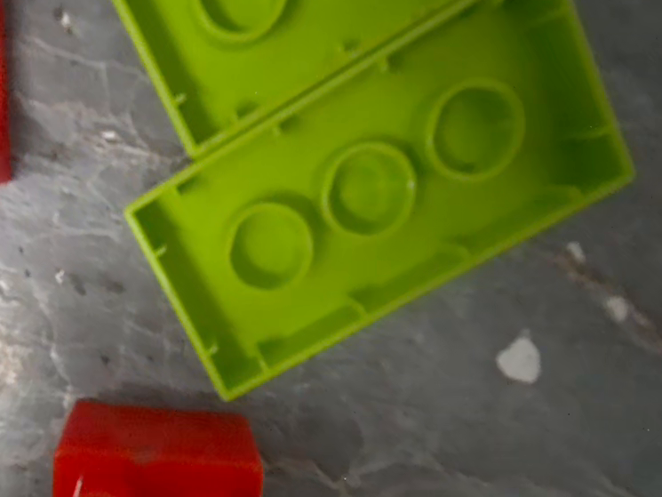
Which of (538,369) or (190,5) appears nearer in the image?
(190,5)

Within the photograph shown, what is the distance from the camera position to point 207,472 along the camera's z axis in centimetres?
8.4

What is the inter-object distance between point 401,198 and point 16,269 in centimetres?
6.2

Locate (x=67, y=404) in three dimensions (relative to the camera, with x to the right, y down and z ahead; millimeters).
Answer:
(-46, 26, 97)

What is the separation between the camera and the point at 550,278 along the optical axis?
0.116m

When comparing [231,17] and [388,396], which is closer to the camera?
[231,17]

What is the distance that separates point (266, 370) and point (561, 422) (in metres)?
0.057

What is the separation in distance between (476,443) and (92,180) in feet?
0.263

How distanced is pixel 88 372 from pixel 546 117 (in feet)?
0.263

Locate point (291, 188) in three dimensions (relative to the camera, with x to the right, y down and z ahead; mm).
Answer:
(-7, -8, 93)

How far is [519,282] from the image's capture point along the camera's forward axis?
11.4 centimetres

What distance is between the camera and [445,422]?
0.115 meters

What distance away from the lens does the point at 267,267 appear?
93mm

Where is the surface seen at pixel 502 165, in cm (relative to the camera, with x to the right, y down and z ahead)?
(2.2, -1.0, 9.7)

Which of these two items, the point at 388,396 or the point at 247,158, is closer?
the point at 247,158

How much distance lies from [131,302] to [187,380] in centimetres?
1.6

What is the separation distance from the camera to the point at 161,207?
0.286 feet

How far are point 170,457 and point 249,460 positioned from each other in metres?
0.012

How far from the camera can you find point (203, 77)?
89 millimetres

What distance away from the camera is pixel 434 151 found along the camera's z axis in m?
0.095

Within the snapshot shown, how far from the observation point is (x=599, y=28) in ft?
0.367
